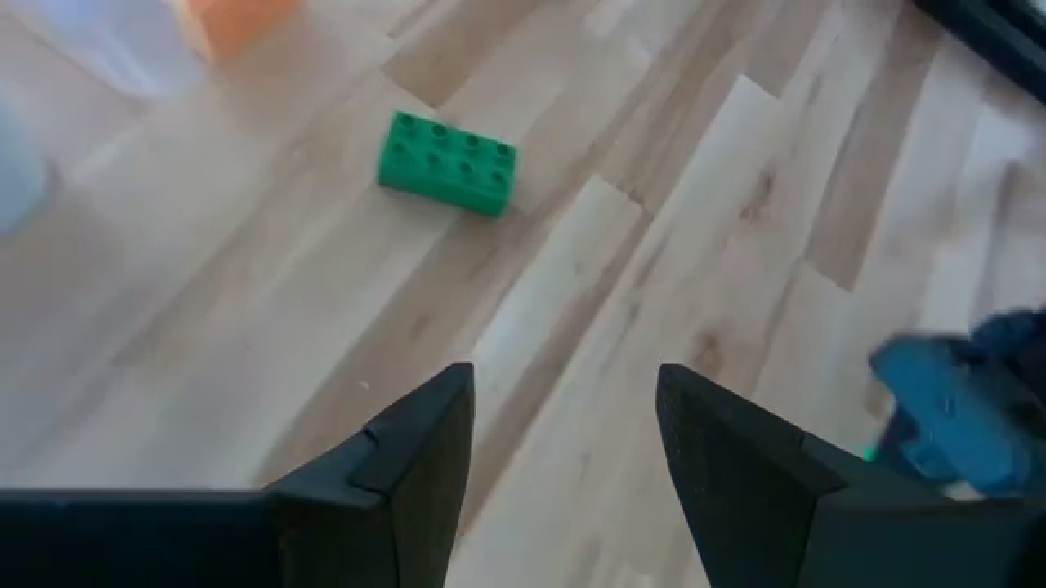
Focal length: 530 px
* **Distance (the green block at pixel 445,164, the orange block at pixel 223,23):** 119 millimetres
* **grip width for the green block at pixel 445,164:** 36 millimetres
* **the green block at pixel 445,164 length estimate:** 62 millimetres
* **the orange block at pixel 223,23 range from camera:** 242 millimetres
